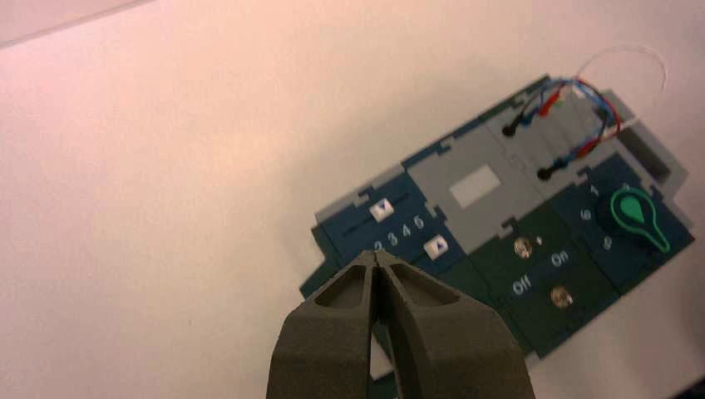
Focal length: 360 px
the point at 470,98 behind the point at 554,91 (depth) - 0.096 metres
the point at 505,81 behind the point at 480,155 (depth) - 0.119 metres
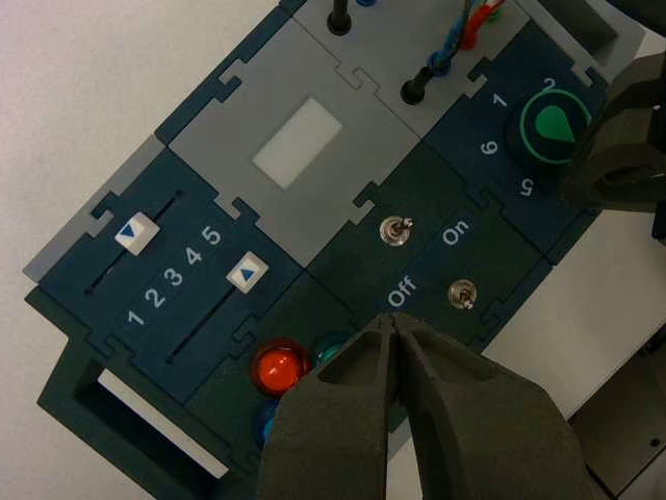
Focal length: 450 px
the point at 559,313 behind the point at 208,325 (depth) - 0.096 metres
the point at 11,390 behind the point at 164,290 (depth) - 0.081 metres
